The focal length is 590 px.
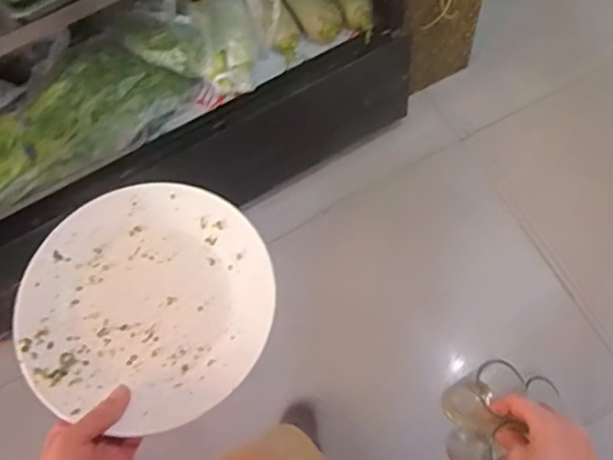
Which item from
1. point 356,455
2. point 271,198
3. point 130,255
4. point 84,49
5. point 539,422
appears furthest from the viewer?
point 271,198

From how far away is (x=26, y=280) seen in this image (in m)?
0.623

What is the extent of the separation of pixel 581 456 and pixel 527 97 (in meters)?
1.354

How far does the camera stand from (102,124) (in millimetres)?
1230

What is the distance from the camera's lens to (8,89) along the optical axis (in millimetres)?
1257

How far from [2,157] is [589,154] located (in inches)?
57.72

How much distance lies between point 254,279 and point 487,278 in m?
1.097

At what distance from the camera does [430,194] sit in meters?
1.656

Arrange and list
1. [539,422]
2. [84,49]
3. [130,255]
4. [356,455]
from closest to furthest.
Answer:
[539,422] → [130,255] → [84,49] → [356,455]

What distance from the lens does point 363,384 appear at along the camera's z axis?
1454 millimetres

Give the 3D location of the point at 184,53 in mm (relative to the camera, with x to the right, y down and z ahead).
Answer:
(-243, -360, 1211)

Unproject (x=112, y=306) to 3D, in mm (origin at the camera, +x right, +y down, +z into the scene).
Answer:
(-193, 76, 624)

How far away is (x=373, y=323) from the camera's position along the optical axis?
1513mm

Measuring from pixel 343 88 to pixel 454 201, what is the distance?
50.7cm

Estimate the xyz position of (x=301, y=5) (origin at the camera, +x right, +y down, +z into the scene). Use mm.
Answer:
(-9, -498, 1291)

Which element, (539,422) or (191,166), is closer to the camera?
(539,422)

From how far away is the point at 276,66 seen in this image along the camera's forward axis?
1.310 meters

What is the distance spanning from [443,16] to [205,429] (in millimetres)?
1141

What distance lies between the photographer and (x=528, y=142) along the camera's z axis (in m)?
1.627

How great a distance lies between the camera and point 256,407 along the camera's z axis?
143.7 centimetres

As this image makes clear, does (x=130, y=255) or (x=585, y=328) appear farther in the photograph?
(x=585, y=328)

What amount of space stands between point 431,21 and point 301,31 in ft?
1.127
